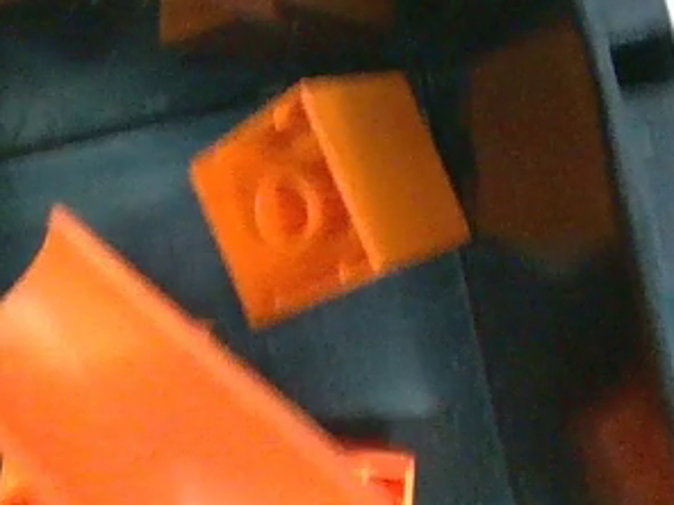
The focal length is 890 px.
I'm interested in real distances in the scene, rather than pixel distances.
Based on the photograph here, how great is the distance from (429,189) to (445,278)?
0.072ft

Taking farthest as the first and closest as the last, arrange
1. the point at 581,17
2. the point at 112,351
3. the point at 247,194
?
the point at 247,194, the point at 112,351, the point at 581,17

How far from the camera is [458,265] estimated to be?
0.172 meters

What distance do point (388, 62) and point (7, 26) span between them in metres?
0.071

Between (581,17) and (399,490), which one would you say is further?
(399,490)

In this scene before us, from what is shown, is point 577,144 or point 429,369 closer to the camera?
point 577,144

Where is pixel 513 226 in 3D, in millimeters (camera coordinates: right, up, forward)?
(26, 4, 139)

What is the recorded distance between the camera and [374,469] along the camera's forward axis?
150 mm

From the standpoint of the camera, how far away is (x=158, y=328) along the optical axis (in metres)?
0.128

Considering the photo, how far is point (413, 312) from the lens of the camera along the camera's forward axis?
170 mm

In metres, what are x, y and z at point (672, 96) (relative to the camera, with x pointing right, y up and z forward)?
(0.034, 0.016, 0.097)

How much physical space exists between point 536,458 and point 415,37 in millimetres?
74

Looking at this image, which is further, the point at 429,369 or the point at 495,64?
the point at 429,369

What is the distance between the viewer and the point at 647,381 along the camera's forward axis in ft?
0.335

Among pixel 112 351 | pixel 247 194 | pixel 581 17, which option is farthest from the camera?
pixel 247 194

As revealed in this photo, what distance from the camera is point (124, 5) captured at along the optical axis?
113 mm

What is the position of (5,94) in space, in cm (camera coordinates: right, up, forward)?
(-5.1, 2.4, 13.2)

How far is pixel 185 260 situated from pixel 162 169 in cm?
1.8

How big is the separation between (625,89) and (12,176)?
0.378 ft

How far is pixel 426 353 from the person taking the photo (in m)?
0.170

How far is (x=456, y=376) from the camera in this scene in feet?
0.557

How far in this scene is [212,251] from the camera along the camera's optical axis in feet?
0.557
